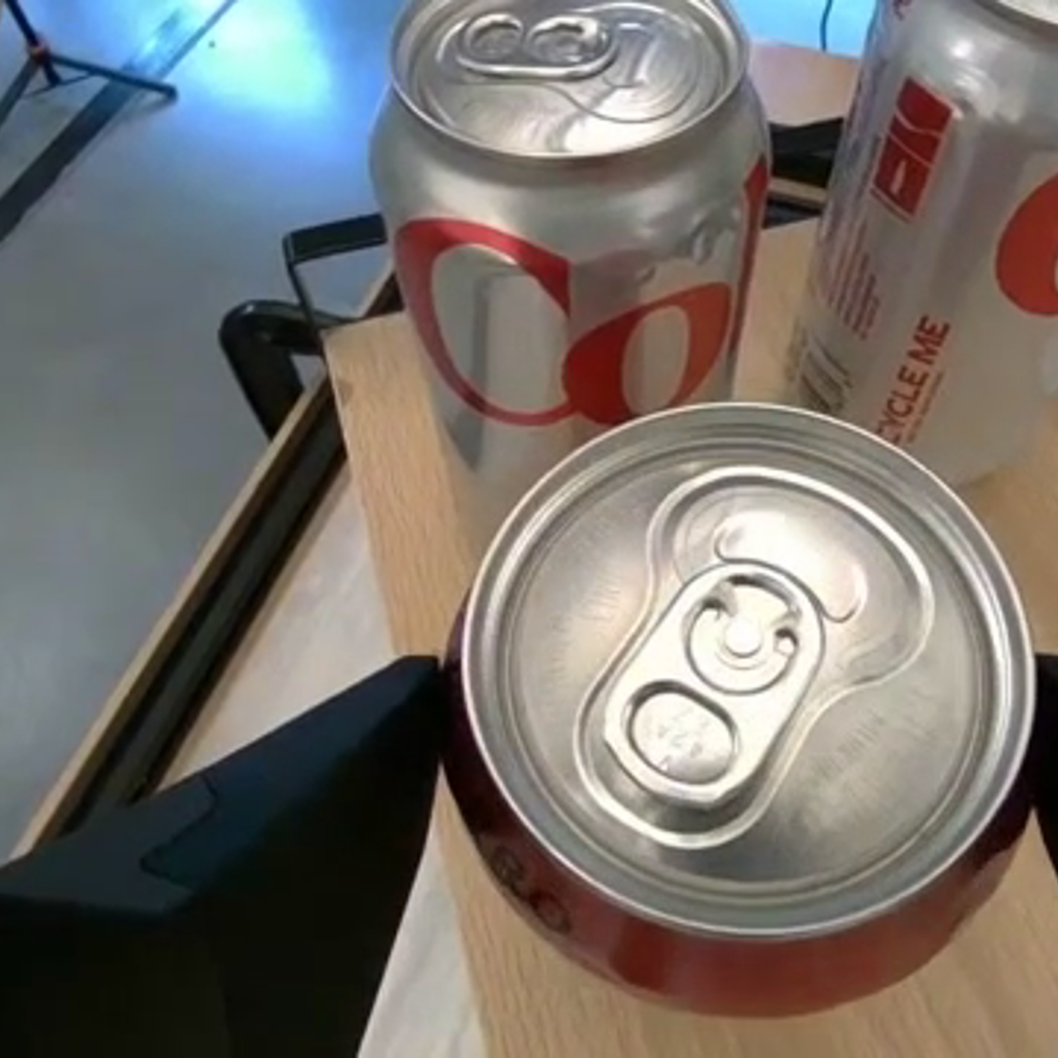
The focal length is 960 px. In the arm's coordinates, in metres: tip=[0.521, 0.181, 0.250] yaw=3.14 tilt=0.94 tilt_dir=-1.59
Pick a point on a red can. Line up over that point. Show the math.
Red can: pixel (745, 677)
Going straight down, the gripper lands at: (693, 704)
Gap right in the picture: about 0.003 m
Gap up in the picture: about -0.004 m
Picture right, in the arm's axes = (cos(yaw), sin(yaw)) = (cos(3.14), sin(3.14)) = (-1.000, 0.002)
Picture up, in the arm's axes = (-sin(yaw), cos(yaw)) = (-0.002, -1.000)
Move = gap right * picture right + gap up * picture up = 0.003 * (-1.000, 0.002) + (-0.004) * (-0.002, -1.000) = (-0.003, 0.004) m
Target = tip + move = (0.521, 0.181) + (-0.003, 0.004) = (0.518, 0.185) m
Length of the move = sqrt((-0.003)^2 + 0.004^2) = 0.005 m
Lined up to begin with (within 0.02 m)? 0.005 < 0.02, so yes
